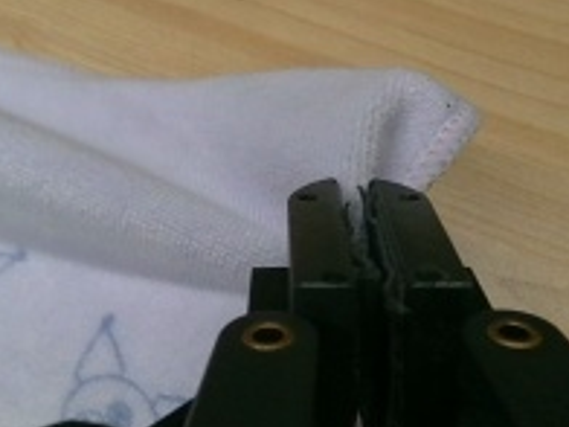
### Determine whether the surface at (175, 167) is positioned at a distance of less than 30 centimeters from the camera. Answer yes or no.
yes

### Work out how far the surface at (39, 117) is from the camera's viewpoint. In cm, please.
Its depth is about 17.0 centimeters.

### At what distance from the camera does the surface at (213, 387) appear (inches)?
2.5 inches from the camera.

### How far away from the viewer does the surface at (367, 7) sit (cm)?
It's 19.1 centimeters away.

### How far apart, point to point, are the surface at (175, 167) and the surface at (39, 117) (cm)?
Somewhere around 4.3 centimeters.

